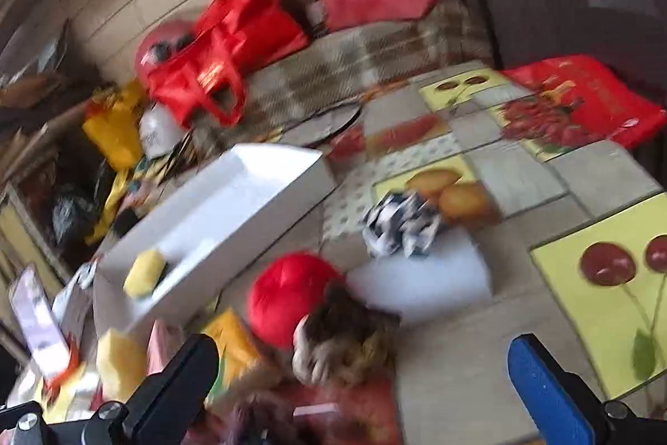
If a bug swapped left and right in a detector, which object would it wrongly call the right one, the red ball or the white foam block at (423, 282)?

the red ball

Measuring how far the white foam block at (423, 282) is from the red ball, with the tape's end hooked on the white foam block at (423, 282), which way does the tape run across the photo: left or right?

left

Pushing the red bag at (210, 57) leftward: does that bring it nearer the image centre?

no

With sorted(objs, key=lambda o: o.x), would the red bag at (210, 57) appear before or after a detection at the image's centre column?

before

